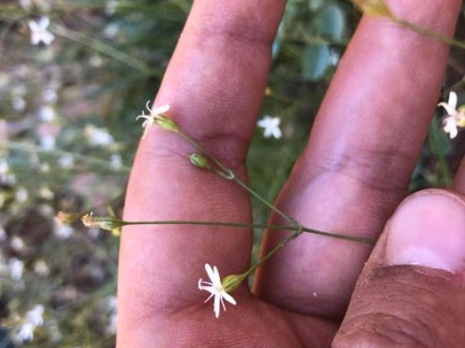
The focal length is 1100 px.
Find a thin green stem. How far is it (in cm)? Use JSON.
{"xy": [232, 224], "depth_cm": 18.9}
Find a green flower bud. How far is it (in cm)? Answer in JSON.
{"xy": [368, 3], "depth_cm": 16.4}
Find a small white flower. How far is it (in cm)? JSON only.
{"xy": [215, 289], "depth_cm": 20.0}
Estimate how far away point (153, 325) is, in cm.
21.2
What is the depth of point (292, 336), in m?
0.22
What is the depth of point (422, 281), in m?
0.18
